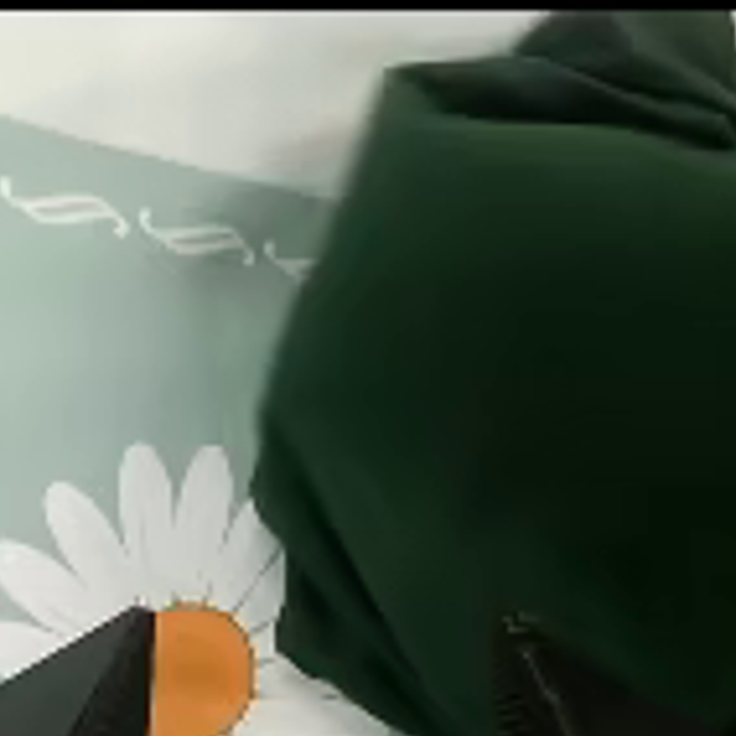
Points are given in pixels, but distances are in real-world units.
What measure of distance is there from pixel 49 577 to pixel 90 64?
0.418 ft

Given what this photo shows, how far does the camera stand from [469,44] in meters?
0.361

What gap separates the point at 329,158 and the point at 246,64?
32mm

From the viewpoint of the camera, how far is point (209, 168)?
12.82 inches

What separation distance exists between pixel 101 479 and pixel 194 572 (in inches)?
1.34

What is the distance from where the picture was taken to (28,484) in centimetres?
30.0

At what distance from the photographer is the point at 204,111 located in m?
0.326

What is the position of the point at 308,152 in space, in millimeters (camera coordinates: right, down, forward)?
(-16, -57, 337)

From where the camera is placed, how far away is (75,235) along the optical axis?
0.310m

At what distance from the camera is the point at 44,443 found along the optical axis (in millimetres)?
302

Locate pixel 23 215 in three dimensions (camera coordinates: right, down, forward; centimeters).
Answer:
(-8.4, -3.7, 30.5)

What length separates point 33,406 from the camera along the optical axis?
0.991ft

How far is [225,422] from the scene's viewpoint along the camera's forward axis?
322mm

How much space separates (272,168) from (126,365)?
2.59 inches

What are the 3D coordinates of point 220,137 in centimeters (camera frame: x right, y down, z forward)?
(-3.8, -6.0, 32.7)

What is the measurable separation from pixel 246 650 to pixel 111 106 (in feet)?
0.468

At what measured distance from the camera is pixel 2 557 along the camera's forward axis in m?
0.295

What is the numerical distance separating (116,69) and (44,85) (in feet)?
0.062
